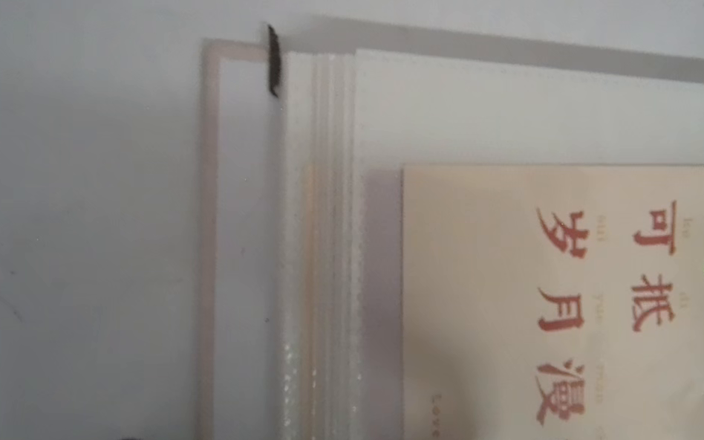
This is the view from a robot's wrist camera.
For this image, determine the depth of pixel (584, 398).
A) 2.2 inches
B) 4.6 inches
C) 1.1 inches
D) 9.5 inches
B

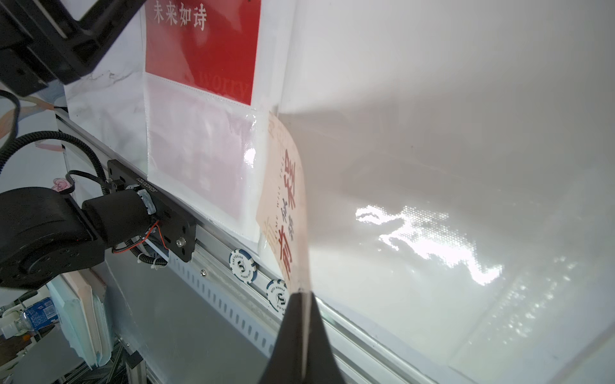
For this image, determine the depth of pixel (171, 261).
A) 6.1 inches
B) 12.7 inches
B

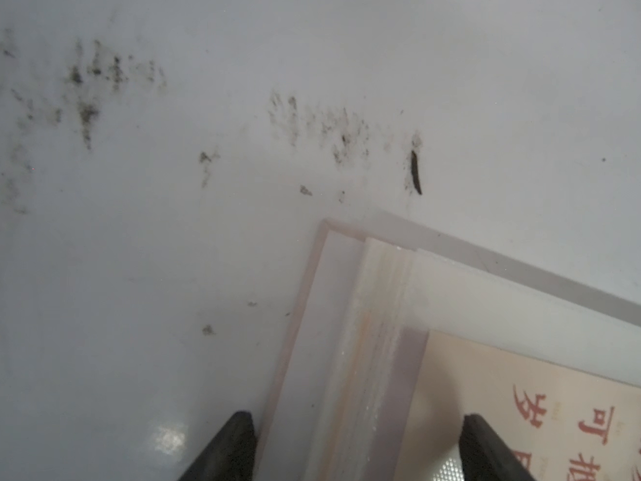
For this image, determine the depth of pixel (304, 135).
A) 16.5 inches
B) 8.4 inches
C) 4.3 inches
C

